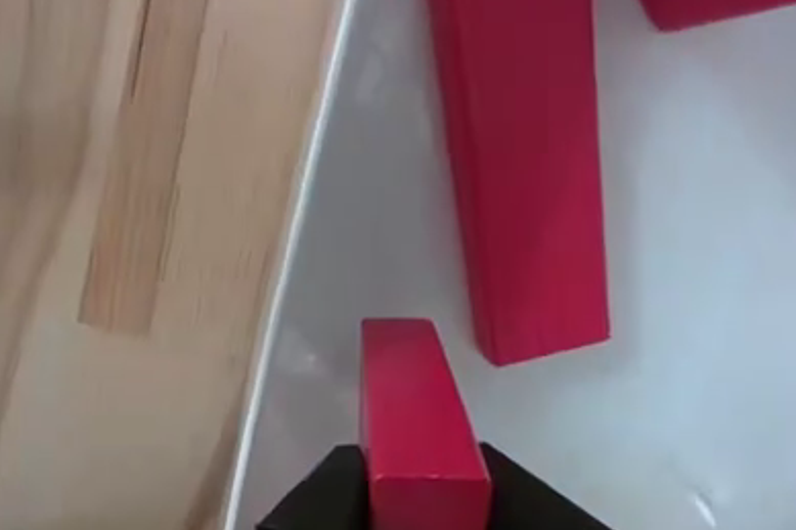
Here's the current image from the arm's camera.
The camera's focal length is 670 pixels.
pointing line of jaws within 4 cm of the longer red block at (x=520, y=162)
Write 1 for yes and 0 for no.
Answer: 0
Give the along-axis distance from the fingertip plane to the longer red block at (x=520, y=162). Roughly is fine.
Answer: 5 cm
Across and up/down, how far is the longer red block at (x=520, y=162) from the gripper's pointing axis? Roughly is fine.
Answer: 2 cm to the right and 5 cm up
